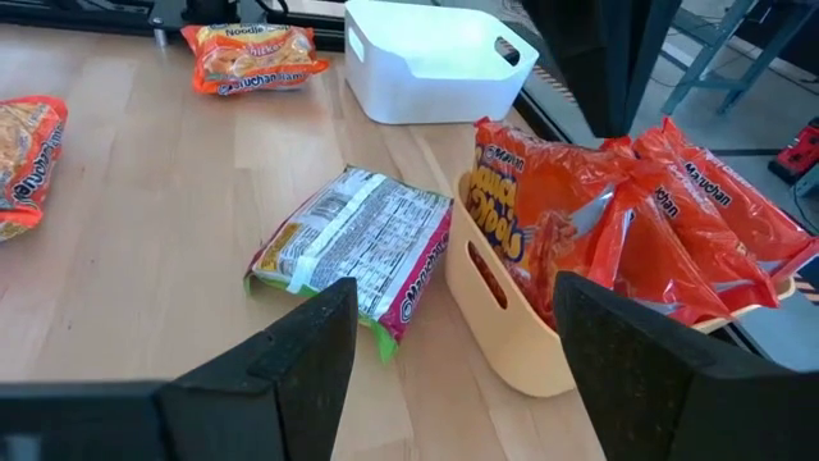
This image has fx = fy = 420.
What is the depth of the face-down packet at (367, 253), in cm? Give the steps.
True size ≈ 10.4 cm
Endpoints: (292, 213), (425, 284)
Apparent size = √((425 − 292)² + (284 − 213)²) = 151 px
Depth = focal length × true size ÷ apparent size = 420 × 10.4 ÷ 151 = 28.9 cm
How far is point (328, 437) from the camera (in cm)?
8.4
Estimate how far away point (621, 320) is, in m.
0.076
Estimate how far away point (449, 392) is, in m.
0.242
